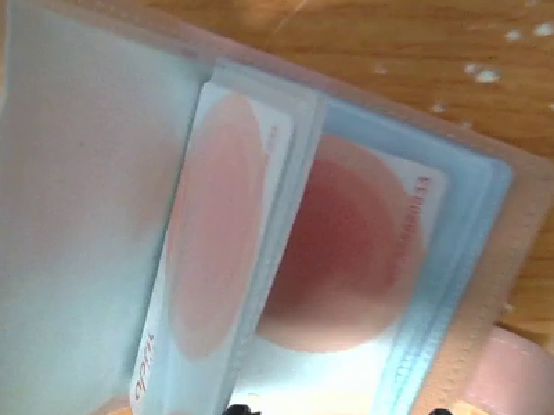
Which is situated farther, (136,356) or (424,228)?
(136,356)

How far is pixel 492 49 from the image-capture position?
12.1 cm

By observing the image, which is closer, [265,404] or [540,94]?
[540,94]

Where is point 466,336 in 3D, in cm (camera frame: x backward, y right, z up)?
(-13.0, 4.7, -3.2)

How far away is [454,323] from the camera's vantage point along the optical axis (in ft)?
0.427

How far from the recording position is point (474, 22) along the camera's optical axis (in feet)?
0.399

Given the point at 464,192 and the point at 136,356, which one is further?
the point at 136,356

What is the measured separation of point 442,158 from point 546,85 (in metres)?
0.028

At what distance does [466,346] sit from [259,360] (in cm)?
5.3

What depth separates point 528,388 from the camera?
12.5 centimetres

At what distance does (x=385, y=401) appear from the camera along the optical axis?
134mm

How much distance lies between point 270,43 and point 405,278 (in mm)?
68

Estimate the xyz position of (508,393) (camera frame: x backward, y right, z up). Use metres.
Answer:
(-0.127, 0.058, -0.047)

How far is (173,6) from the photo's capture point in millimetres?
150

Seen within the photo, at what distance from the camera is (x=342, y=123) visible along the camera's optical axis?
0.422ft

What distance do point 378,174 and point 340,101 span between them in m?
0.020

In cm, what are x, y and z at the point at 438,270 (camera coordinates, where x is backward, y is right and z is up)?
(-12.6, 3.9, -1.5)

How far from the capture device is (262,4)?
141 millimetres

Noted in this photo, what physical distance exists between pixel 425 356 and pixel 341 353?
21mm

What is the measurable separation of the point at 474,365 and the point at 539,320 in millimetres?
20

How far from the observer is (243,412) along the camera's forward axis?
8.9 centimetres
